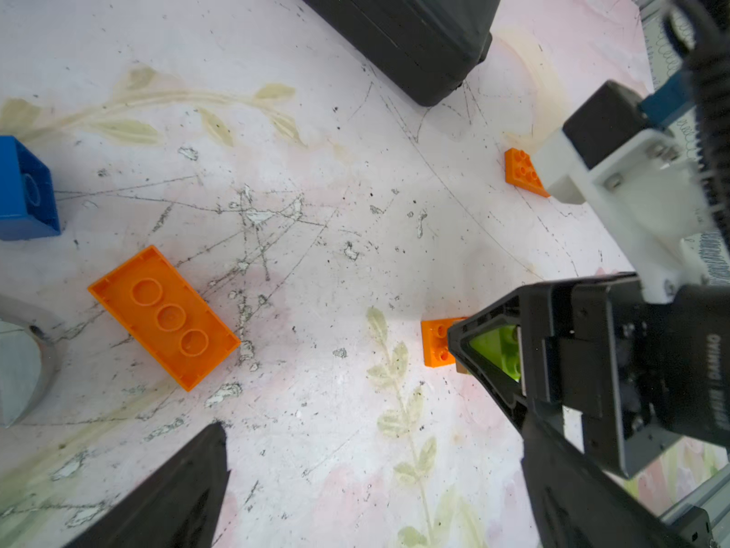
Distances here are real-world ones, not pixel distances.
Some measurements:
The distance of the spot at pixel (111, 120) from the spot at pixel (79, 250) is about 67 millimeters.
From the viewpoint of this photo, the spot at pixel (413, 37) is 209 millimeters away.
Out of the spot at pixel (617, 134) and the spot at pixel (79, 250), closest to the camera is the spot at pixel (617, 134).
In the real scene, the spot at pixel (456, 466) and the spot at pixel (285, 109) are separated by 270 millimeters, point to point.
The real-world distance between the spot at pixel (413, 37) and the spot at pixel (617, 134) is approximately 148 millimeters.
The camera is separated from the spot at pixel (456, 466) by 230 millimeters.
